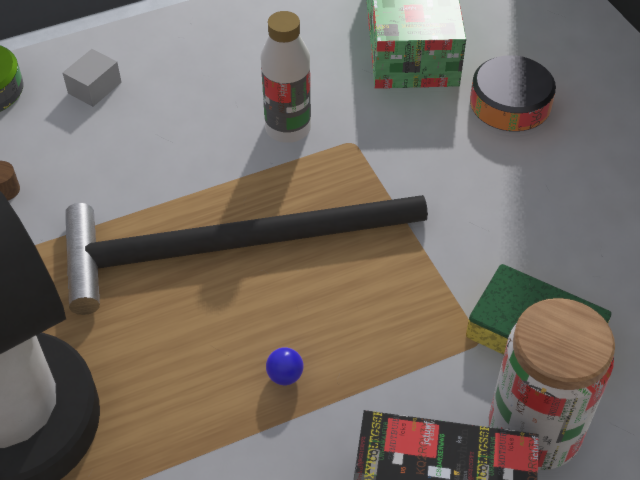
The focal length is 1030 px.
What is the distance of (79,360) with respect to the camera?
2.800 feet

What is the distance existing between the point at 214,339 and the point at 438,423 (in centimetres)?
23.2

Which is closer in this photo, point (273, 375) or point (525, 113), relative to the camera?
point (273, 375)

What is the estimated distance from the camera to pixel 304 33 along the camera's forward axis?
3.801 feet

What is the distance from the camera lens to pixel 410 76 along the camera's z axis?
3.575ft

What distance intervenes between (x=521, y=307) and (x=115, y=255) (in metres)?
0.366

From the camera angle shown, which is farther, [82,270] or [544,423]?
[82,270]

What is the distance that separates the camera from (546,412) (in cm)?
75.2

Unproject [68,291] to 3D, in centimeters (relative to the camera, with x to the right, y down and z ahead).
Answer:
(-22.4, 4.6, 92.1)

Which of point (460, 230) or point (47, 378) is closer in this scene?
point (47, 378)

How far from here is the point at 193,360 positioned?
2.933ft

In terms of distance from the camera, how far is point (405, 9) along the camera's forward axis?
108.1cm

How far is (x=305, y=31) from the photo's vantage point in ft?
3.808

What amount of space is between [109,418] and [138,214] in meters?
0.221

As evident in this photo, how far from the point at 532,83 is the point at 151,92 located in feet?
1.311

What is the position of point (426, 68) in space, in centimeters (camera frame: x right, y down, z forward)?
(11.2, -18.0, 108.2)

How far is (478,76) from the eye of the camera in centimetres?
106.3
